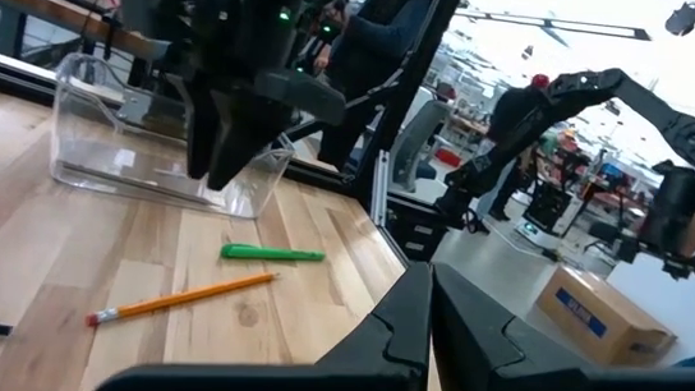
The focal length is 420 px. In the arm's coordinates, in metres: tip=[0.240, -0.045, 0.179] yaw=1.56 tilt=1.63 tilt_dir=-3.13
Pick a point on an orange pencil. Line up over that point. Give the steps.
Orange pencil: at (110, 314)
Spot straight below the gripper: below the image
Gap right in the image: about -0.159 m
Gap up in the image: about 0.172 m
Image right, in the arm's axes = (cos(yaw), sin(yaw)) = (cos(1.56), sin(1.56)) = (0.011, 1.000)
Image up, in the arm's axes = (-sin(yaw), cos(yaw)) = (-1.000, 0.011)
Move = gap right * image right + gap up * image up = -0.159 * (0.011, 1.000) + 0.172 * (-1.000, 0.011) = (-0.174, -0.157) m
Goal = tip + move = (0.240, -0.045) + (-0.174, -0.157) = (0.066, -0.202) m
Length of the move = sqrt((-0.174)^2 + (-0.157)^2) = 0.234 m
Already lined up (within 0.02 m)? 0.234 >= 0.02, so no
